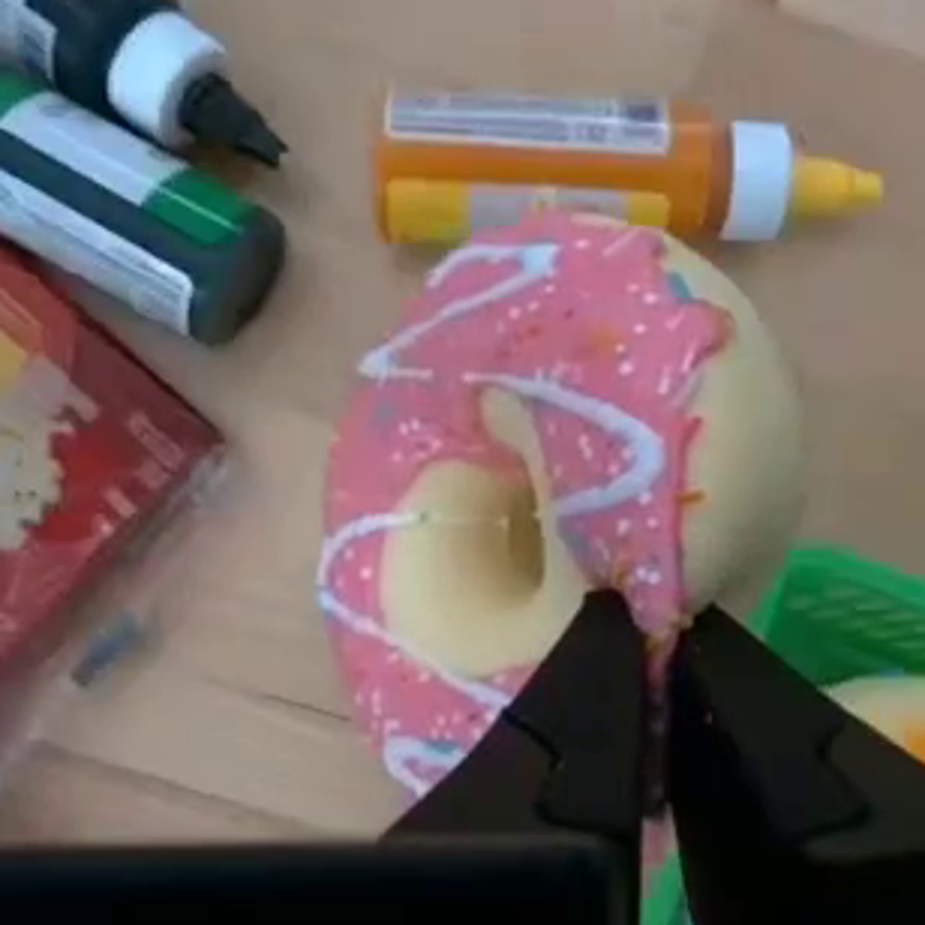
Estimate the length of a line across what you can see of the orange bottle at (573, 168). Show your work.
Physical size ≈ 11.4 cm
Edges: (373, 168), (857, 168)
Size in the image = 857 − 373 = 484 px
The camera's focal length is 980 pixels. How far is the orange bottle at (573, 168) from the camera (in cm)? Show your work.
Depth = focal length × physical size ÷ size in the image = 980 × 11.4 ÷ 484 = 23.1 cm
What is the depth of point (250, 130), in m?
0.233
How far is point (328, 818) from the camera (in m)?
0.234
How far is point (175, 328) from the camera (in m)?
0.225
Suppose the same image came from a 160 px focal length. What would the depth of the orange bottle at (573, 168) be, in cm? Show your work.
Depth = focal length × physical size ÷ size in the image = 160 × 11.4 ÷ 484 = 3.8 cm
